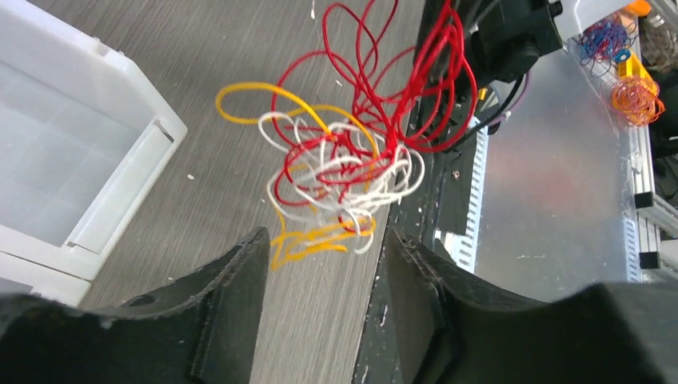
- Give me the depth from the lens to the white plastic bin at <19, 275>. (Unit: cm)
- 17.3 centimeters
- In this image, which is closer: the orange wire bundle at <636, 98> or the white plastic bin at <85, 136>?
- the white plastic bin
